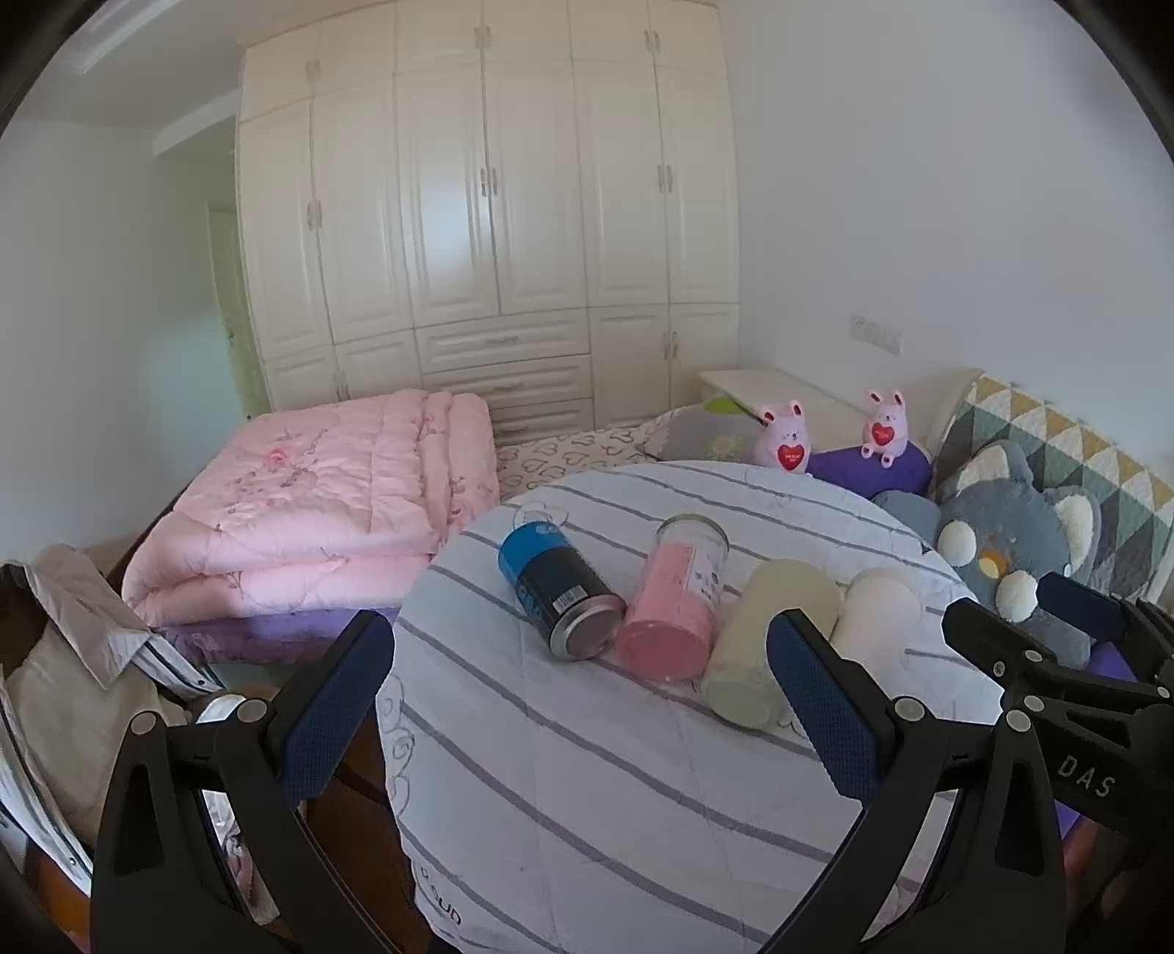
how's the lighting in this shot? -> it's soft and a bit dim, with a faint sheen on the cabinet doors.
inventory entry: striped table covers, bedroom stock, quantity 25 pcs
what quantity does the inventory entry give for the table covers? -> 25 pcs
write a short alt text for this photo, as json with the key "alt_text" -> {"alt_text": "a gripper in front of a cloth-covered table holding several cylindrical objects, in a bedroom"}
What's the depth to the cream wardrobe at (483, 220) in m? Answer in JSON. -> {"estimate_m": 1.698}
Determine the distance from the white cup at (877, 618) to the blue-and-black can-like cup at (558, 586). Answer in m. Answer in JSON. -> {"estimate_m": 0.233}
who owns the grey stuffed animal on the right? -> i can't tell from a photo who it belongs to.
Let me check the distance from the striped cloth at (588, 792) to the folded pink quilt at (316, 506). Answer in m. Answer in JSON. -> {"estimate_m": 0.832}
